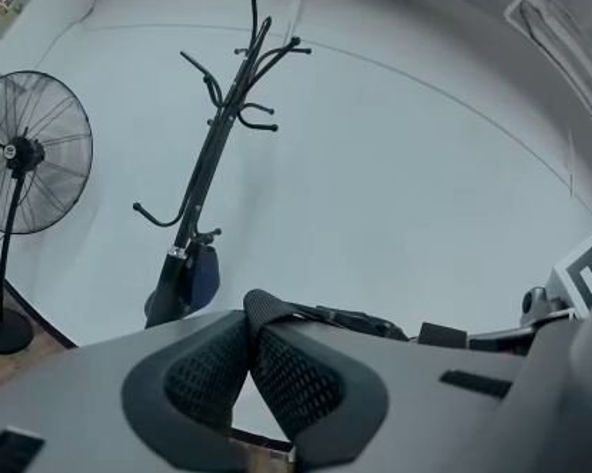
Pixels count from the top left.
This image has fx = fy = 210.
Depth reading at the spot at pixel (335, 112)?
40.3in
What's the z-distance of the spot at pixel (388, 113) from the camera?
41.8in
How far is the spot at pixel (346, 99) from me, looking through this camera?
40.7in
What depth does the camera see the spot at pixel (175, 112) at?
35.7in
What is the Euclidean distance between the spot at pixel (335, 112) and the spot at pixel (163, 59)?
43.3in
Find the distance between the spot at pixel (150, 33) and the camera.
34.1in
